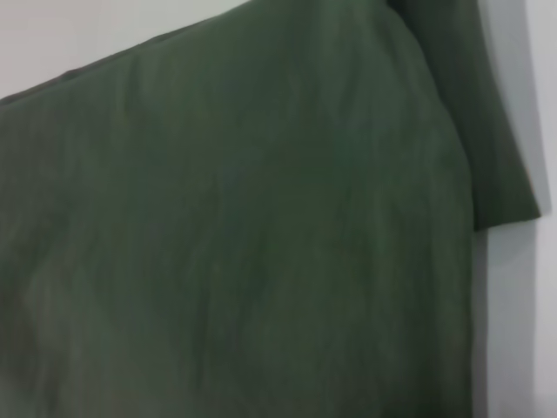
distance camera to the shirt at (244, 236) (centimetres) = 26.2
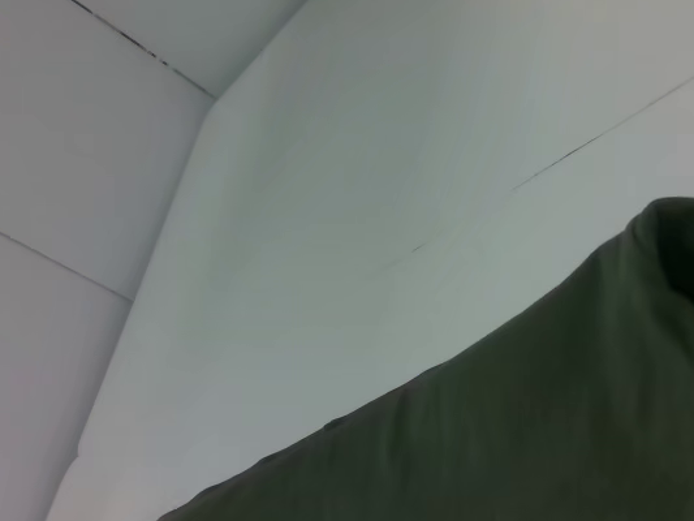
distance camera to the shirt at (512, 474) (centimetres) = 31.8
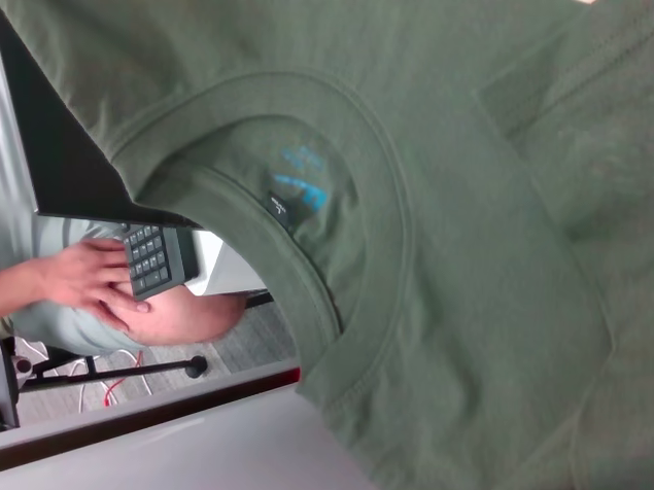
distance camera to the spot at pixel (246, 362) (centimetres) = 157.6
